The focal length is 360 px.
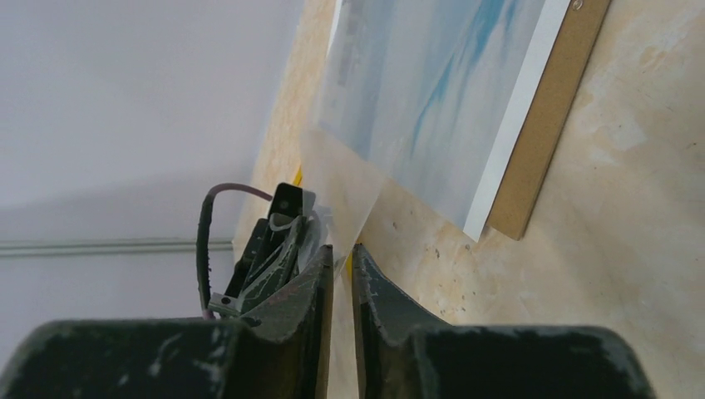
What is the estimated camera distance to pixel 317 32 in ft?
1.571

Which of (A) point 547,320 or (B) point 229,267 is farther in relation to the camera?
(B) point 229,267

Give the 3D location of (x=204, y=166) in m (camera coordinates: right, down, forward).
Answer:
(-0.331, -0.079, 0.799)

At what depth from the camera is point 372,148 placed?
1.079ft

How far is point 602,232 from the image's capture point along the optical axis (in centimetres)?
15.6

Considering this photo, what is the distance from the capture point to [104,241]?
36.67 inches

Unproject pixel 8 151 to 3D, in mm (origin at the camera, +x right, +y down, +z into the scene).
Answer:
(-635, -93, 656)

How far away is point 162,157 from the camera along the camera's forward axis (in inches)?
29.46

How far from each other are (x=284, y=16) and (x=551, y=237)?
54.1 cm

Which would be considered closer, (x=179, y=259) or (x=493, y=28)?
(x=493, y=28)

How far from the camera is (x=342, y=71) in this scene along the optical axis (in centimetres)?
38.7

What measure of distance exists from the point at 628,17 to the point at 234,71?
59.7 centimetres

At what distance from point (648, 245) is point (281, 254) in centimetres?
17.3

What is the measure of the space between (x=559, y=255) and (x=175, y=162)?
773mm

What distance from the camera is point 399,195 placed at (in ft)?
0.971

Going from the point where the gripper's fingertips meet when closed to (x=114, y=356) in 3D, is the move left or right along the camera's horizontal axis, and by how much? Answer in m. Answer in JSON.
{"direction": "left", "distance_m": 0.017}

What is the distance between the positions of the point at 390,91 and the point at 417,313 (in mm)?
254

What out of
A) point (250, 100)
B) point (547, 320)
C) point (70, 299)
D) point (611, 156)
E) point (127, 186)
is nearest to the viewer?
point (611, 156)

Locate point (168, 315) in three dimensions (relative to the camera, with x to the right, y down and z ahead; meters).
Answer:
(-0.471, 0.290, 0.912)

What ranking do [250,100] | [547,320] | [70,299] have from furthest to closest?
[70,299] → [250,100] → [547,320]

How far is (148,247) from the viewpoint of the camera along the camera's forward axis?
0.972 metres

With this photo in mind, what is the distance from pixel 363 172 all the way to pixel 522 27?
0.603 ft

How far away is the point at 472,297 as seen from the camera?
0.222m

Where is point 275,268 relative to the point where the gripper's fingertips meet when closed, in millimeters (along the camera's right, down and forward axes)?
(-41, 18, 59)

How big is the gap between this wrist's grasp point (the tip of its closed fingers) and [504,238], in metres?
0.104

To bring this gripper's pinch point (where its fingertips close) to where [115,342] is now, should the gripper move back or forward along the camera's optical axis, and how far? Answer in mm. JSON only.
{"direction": "back", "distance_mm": 117}

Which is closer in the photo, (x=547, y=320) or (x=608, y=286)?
(x=608, y=286)
